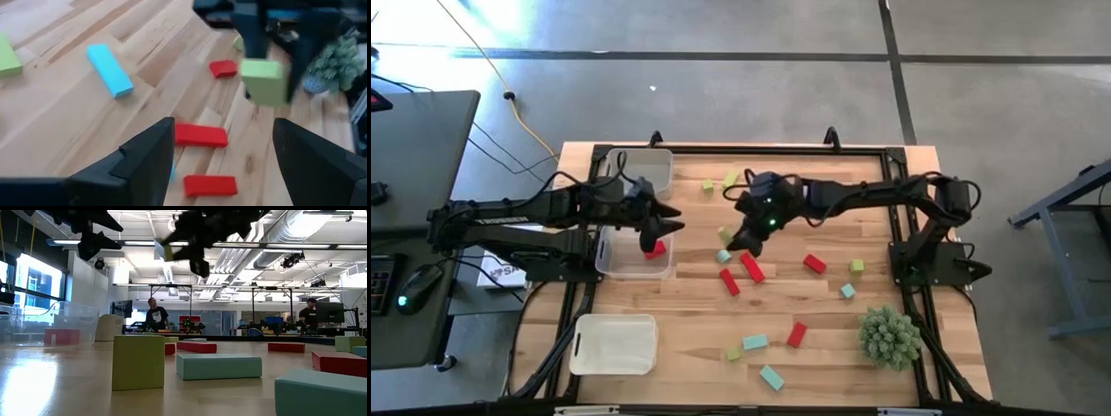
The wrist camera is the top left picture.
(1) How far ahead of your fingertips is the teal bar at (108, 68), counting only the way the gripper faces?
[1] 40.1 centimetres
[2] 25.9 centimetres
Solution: 2
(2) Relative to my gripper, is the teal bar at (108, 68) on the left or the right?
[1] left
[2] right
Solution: 1
